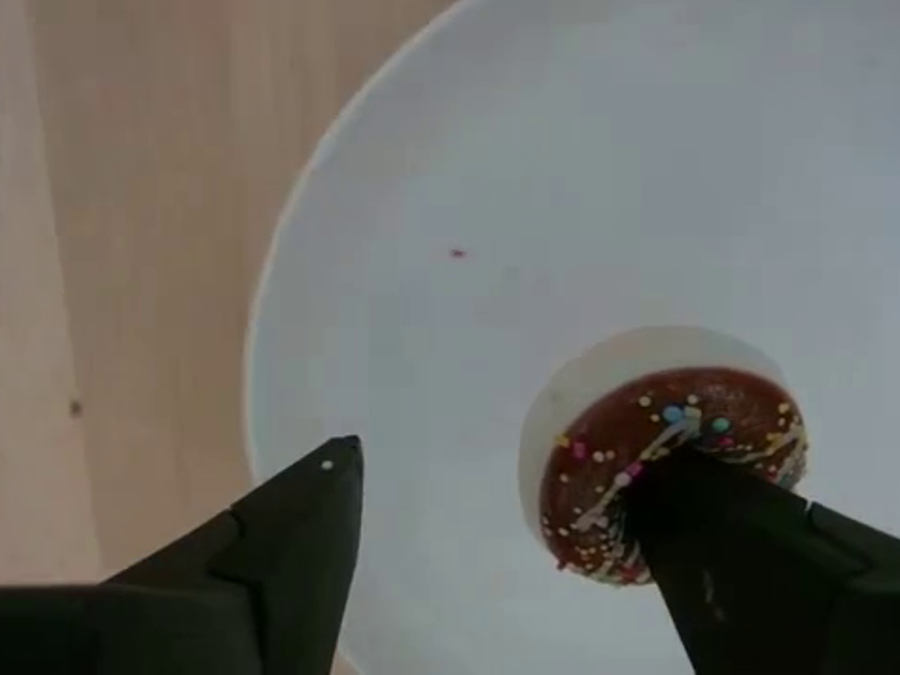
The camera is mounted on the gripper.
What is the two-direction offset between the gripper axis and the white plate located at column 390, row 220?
0.8 inches to the left, then 1.4 inches up
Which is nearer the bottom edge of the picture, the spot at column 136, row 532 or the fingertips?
the spot at column 136, row 532
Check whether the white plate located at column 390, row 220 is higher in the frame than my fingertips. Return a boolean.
true
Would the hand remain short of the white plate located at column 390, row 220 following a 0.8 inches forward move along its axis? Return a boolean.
true
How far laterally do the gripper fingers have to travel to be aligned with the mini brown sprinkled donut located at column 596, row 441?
0.5 inches to the right
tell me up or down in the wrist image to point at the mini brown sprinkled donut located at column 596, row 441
up
